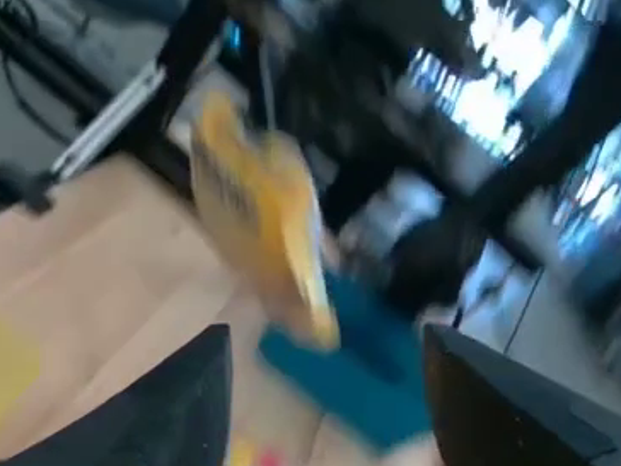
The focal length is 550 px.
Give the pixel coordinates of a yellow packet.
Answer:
(260, 221)

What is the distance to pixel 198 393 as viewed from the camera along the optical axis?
0.244 ft

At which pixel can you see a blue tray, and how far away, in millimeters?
(354,367), 495 millimeters

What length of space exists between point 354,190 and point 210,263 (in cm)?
46.3

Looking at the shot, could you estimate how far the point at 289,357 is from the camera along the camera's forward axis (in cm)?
51.0

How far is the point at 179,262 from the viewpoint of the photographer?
0.552 metres

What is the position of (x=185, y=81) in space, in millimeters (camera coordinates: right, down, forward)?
(-136, -163, 593)

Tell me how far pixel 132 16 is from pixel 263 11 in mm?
2164

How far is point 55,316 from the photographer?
0.407 metres

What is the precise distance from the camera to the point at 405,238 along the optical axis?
2.086 ft

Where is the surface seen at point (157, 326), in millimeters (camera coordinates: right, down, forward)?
(-132, 81, 468)

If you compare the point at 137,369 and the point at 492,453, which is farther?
the point at 137,369

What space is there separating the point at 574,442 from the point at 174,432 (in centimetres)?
4.6

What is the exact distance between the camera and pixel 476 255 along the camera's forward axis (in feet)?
2.002

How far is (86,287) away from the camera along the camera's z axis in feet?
1.469

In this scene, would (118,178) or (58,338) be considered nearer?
(58,338)

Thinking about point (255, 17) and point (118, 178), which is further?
point (118, 178)

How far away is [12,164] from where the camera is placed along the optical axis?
48.4 centimetres

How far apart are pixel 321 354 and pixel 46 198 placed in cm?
28.4
